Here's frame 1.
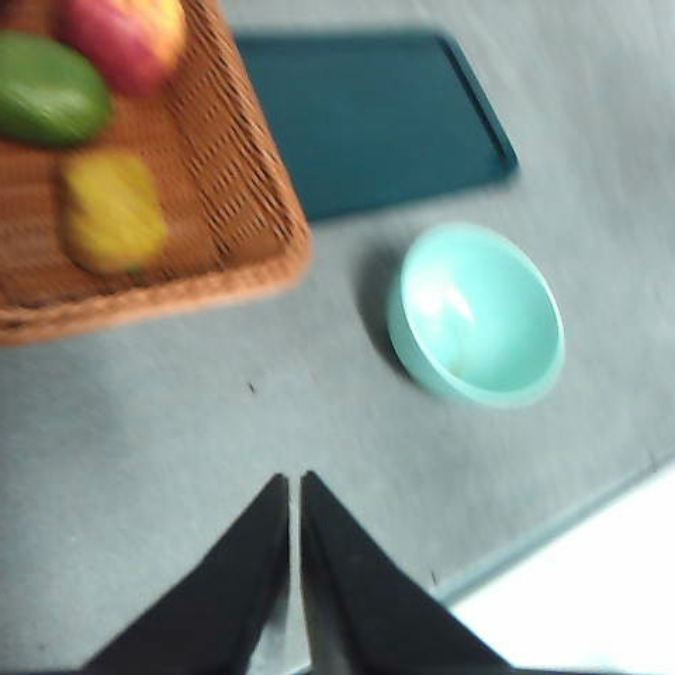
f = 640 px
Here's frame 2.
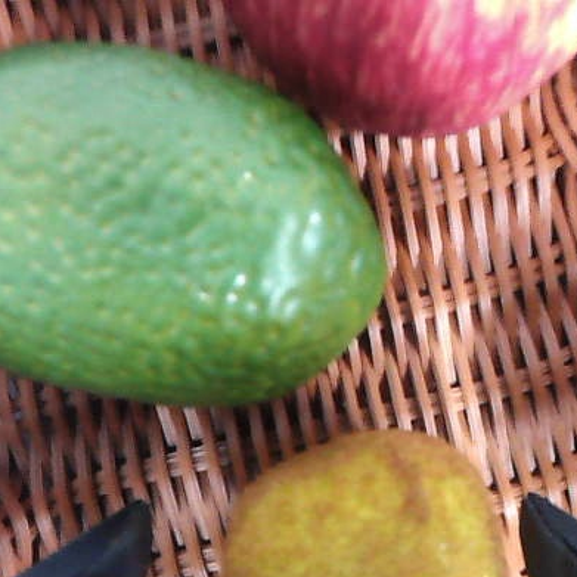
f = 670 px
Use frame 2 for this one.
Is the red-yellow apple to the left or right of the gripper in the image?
right
